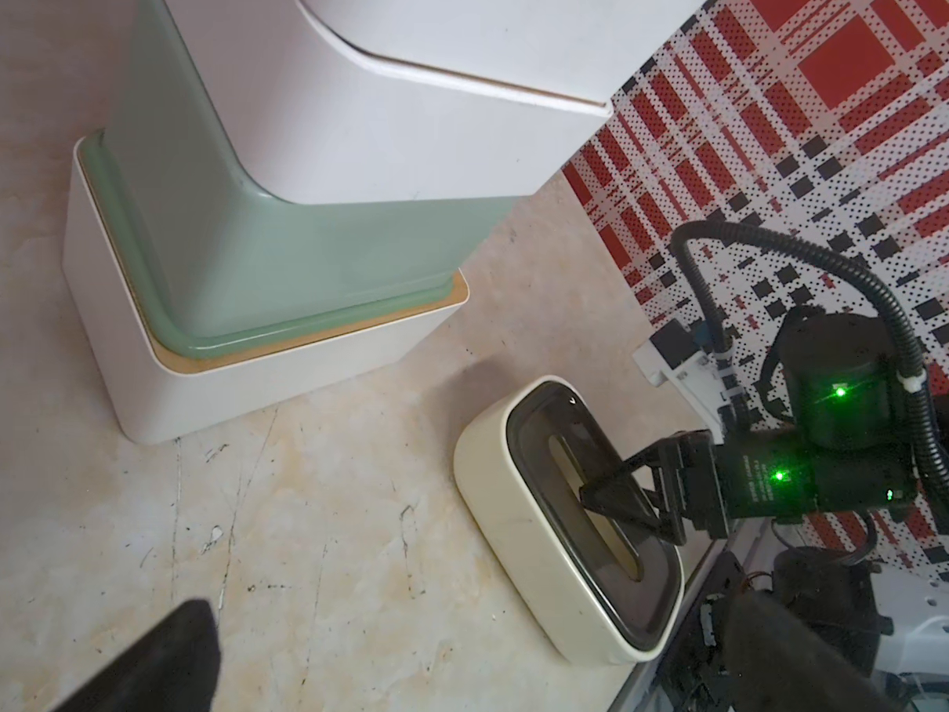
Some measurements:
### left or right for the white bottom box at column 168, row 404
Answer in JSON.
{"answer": "left"}

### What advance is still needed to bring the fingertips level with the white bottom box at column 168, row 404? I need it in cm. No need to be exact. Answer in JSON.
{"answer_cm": 16}

